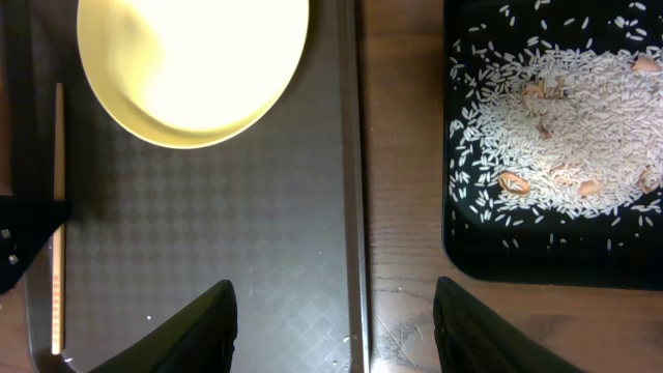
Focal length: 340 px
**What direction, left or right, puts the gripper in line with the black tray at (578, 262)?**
right

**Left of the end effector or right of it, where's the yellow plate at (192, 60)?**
left

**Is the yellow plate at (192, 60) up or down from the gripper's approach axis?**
up

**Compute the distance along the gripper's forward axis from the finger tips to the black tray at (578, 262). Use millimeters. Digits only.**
104

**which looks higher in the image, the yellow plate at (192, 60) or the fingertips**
the yellow plate at (192, 60)

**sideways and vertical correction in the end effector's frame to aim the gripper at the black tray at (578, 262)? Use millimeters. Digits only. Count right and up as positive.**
[161, -64]

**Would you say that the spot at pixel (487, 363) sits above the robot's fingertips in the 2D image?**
no

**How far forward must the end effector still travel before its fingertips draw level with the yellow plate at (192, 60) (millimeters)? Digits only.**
204

